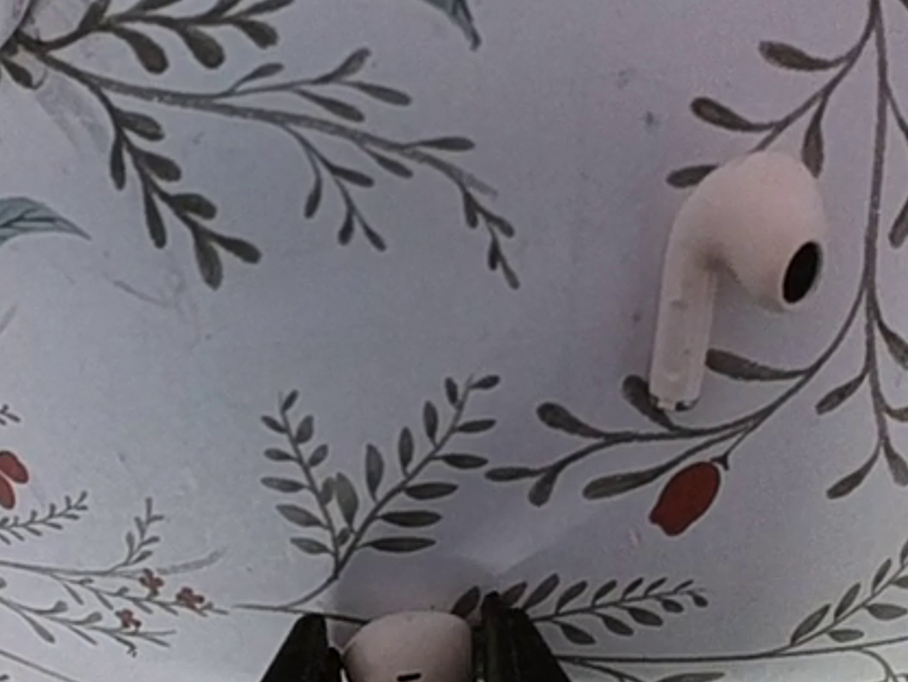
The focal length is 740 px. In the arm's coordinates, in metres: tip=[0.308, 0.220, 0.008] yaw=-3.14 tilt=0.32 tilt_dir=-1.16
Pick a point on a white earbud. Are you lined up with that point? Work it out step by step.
White earbud: at (414, 661)
Where the gripper would land: (411, 642)
Offset right in the image ≈ 0.001 m
Offset up in the image ≈ 0.000 m
Image right, in the arm's axes = (cos(yaw), sin(yaw)) = (cos(-3.14), sin(-3.14)) = (-1.000, -0.002)
Image up, in the arm's axes = (-sin(yaw), cos(yaw)) = (0.002, -1.000)
Move = offset right * image right + offset up * image up = 0.001 * (-1.000, -0.002) + 0.000 * (0.002, -1.000) = (-0.001, 0.000) m
New position = tip + move = (0.308, 0.220) + (-0.001, 0.000) = (0.307, 0.220) m
Length of the move = sqrt((-0.001)^2 + 0.000^2) = 0.001 m
Lined up (within 0.02 m)? 0.001 < 0.02, so yes
